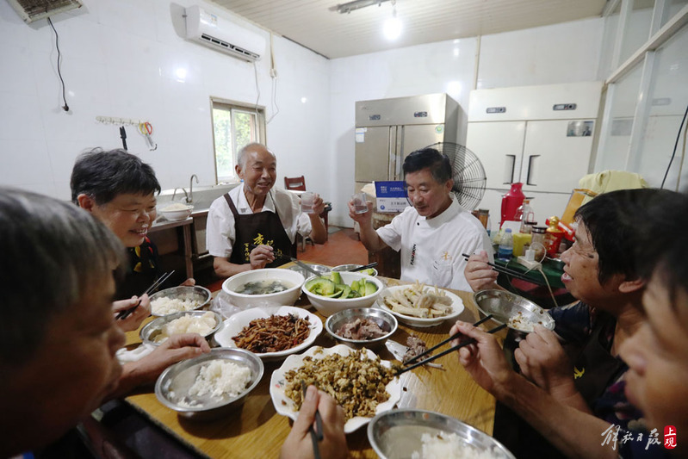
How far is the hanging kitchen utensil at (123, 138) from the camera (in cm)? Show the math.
Edges: (121, 125), (125, 150)
Physical span ≈ 31.9 cm
Span in the image = √((125 − 121)² + (150 − 125)²) = 25 px
Focal length ≈ 300 px
Distance from the camera = focal length × physical span ÷ span in the image = 300 × 31.9 ÷ 25 = 382.8 cm
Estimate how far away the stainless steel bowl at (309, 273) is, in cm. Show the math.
Edges: (287, 267), (330, 273)
Physical span ≈ 28.7 cm
Span in the image = √((330 − 287)² + (273 − 267)²) = 43 px
Distance from the camera = focal length × physical span ÷ span in the image = 300 × 28.7 ÷ 43 = 200.2 cm
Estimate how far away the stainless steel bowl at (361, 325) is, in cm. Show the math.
Edges: (324, 326), (397, 327)
Physical span ≈ 32.4 cm
Span in the image = √((397 − 324)² + (327 − 326)²) = 73 px
Distance from the camera = focal length × physical span ÷ span in the image = 300 × 32.4 ÷ 73 = 133.2 cm
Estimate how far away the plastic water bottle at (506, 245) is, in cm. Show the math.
Edges: (507, 228), (504, 259)
Physical span ≈ 26.7 cm
Span in the image = √((507 − 504)² + (259 − 228)²) = 31 px
Distance from the camera = focal length × physical span ÷ span in the image = 300 × 26.7 ÷ 31 = 258.4 cm
